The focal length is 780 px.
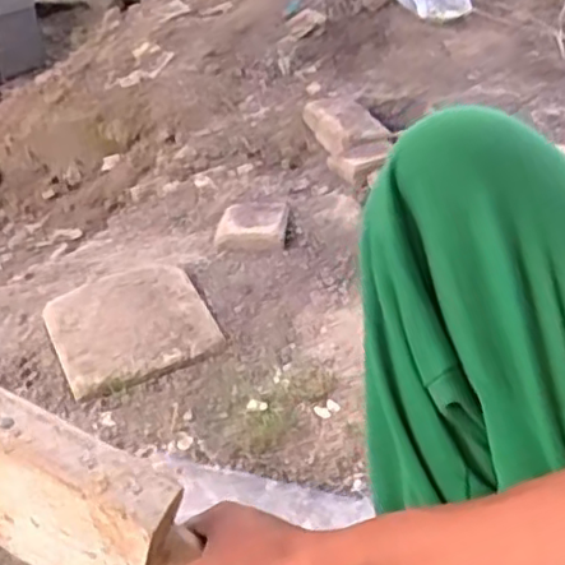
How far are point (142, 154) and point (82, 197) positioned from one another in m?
0.187

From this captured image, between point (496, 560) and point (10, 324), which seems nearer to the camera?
point (496, 560)

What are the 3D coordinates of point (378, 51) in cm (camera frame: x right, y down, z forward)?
(22.1, -53.5, 190.3)

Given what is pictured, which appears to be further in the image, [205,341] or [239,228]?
[239,228]

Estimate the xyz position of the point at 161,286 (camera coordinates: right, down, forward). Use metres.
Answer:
(-0.161, 0.007, 1.026)

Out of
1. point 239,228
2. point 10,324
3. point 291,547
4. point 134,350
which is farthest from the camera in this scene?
point 239,228

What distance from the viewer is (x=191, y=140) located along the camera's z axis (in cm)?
159.6

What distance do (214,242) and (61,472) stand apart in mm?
768

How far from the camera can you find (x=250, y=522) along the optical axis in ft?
1.523

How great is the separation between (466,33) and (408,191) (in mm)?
1668

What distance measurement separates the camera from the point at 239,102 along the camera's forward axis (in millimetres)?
1685

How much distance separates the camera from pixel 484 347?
43.1 cm

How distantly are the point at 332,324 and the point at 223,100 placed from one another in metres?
0.827

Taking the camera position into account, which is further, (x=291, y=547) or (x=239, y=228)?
(x=239, y=228)

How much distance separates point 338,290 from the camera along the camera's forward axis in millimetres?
1079

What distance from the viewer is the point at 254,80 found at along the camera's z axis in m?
1.759

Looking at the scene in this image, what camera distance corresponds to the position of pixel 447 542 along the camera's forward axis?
0.389 metres

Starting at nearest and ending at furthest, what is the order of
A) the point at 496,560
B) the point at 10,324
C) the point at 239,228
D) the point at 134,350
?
1. the point at 496,560
2. the point at 134,350
3. the point at 10,324
4. the point at 239,228

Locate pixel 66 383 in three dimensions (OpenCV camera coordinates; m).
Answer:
(-0.265, 0.124, 0.936)

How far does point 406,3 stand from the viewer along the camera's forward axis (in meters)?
2.081

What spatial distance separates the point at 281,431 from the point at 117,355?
22.3 centimetres

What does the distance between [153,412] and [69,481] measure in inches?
18.46

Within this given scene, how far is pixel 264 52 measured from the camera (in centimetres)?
183.2
